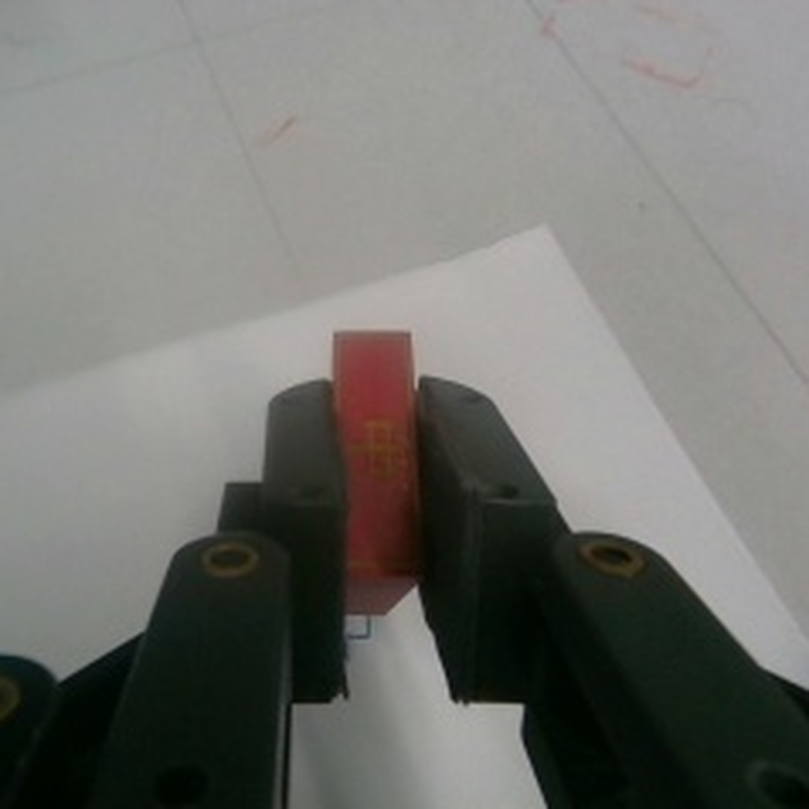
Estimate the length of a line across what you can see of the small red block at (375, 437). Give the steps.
Physical size ≈ 4.0 cm
Edges: (373, 330), (380, 612)
Size in the image = √((380 − 373)² + (612 − 330)²) = 282 px
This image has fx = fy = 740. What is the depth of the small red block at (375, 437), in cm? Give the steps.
Distance from the camera = focal length × physical size ÷ size in the image = 740 × 4.0 ÷ 282 = 10.5 cm
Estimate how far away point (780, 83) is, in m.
0.192
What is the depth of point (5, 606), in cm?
13.9
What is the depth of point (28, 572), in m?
0.141
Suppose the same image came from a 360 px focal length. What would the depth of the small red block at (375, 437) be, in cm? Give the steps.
Distance from the camera = focal length × physical size ÷ size in the image = 360 × 4.0 ÷ 282 = 5.1 cm
